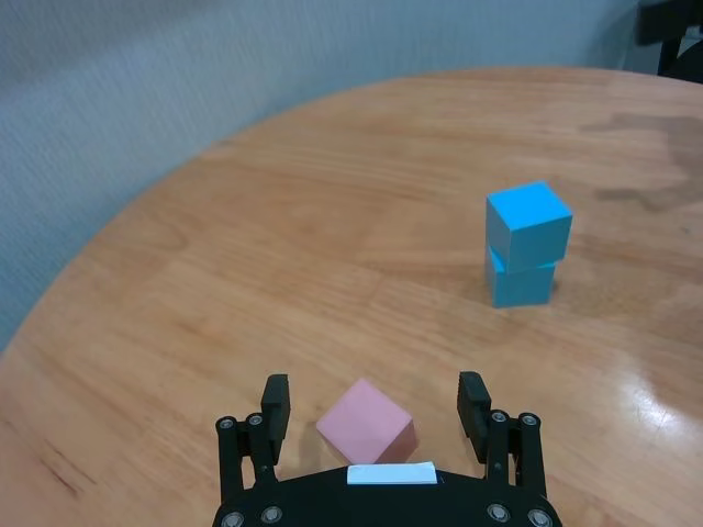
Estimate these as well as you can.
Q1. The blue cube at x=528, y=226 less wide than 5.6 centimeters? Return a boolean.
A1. True

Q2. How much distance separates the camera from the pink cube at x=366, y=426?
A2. 17.9 centimeters.

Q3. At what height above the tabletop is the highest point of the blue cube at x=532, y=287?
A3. 3.0 centimeters.

